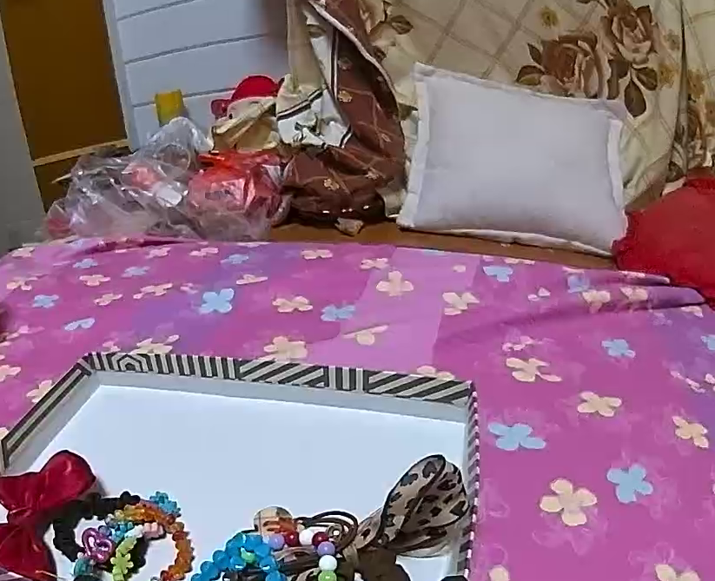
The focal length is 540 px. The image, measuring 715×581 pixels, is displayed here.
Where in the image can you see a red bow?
(35,508)

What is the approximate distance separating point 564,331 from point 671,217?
1.478 feet

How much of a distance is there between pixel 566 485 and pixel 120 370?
14.46 inches

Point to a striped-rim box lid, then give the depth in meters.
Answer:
(283, 375), 0.398 meters

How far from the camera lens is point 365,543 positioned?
0.842 ft

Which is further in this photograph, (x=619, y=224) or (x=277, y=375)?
(x=619, y=224)

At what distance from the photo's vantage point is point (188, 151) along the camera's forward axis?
3.281 feet

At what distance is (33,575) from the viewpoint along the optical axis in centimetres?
23.7

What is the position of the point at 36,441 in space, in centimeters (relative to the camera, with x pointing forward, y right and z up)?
(35.1, -24.8, -10.7)

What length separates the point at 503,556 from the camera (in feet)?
0.903

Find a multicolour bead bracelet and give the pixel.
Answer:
(152,551)

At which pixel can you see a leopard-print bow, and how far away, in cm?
(418, 504), 24.8 cm

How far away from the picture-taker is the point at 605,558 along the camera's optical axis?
0.270m

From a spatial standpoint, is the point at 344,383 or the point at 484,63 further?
the point at 484,63

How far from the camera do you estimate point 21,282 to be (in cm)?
67.0

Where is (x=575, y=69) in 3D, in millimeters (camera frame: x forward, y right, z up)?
(956, 442, 468)

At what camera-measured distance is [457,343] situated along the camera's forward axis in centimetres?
48.2

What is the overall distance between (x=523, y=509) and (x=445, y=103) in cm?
85.9

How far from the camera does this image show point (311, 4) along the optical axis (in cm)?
88.8

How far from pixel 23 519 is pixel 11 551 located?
0.025m

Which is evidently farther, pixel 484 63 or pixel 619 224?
pixel 484 63
